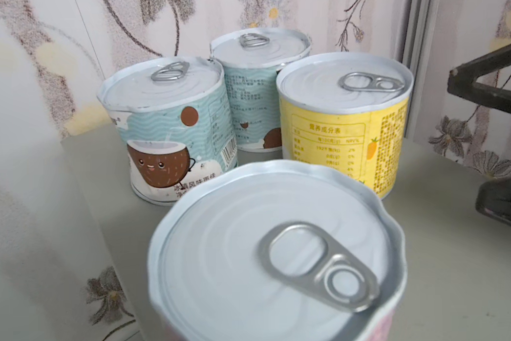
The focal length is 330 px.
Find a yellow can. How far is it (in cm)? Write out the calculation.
Location: (343, 91)
Edges: (280, 107), (403, 131)
Size in pixels = sqrt((403 - 280)^2 + (131 - 107)^2) = 125 px
True size ≈ 6.6 cm
Depth = focal length * true size / size in pixels = 330 * 6.6 / 125 = 17.4 cm
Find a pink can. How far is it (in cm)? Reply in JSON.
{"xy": [278, 252], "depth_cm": 9.5}
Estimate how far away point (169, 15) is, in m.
0.40
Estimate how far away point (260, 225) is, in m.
0.10
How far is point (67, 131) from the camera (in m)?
0.38
